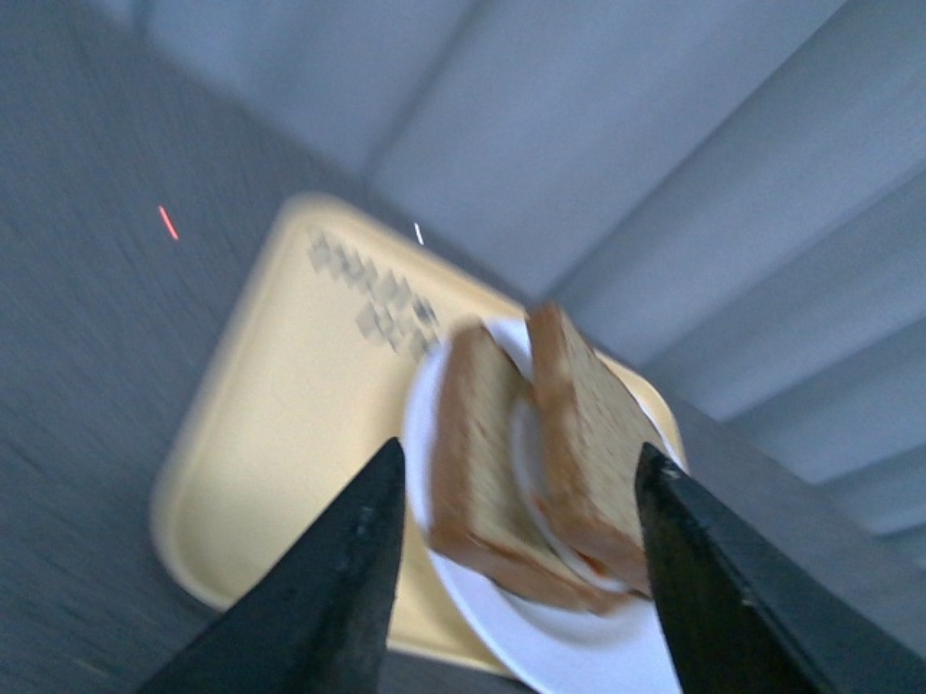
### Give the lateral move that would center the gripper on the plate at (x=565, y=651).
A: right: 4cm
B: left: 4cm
A

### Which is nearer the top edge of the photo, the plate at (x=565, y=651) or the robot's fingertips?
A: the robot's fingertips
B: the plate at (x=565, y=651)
A

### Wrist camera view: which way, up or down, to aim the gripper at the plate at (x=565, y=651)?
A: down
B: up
A

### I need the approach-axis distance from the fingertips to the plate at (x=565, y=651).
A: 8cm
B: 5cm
A

